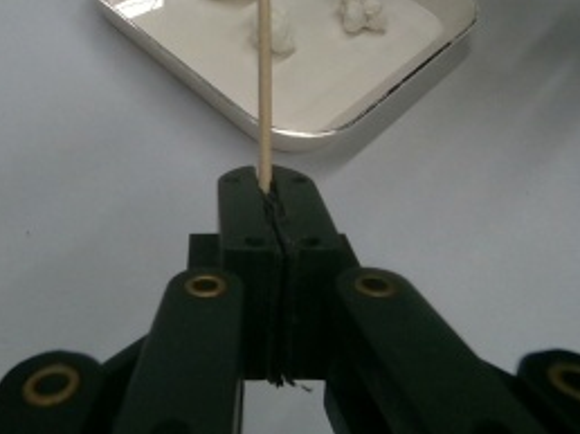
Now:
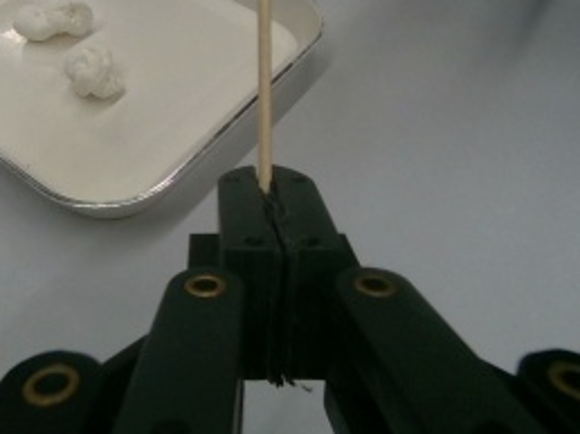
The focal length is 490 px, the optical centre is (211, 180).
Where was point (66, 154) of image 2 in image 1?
[248, 93]
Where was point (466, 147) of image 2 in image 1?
out of view
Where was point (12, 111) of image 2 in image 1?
[200, 52]
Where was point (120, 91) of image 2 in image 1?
[292, 48]
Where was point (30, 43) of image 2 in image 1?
out of view
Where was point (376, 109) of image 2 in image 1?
[515, 95]
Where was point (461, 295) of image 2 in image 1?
out of view
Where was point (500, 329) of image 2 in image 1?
out of view
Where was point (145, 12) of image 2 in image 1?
out of view
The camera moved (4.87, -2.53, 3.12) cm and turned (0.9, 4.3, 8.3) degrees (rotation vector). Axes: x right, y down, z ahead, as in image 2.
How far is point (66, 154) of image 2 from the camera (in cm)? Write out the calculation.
In image 1: (248, 93)
Lens distortion: small
With the camera's turn undone = (248, 93) rotated by (-0.9, -4.3, -8.3) degrees = (199, 99)
Disparity in x = 199 - 66 = 133 px
Pixels from centre = 199 - 211 = -12 px
Depth = (focal length × move right - pixels from centre × move ahead) / disparity = (490 × 4.87 - (-12) × 3.12) / 133 = (2386.3 - (-37.44)) / 133 = 2423.74 / 133 = 18.2 cm
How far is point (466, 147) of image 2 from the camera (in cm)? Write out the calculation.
In image 1: out of view, so can't triangulate
Depth by eye ≈ 19.8 cm
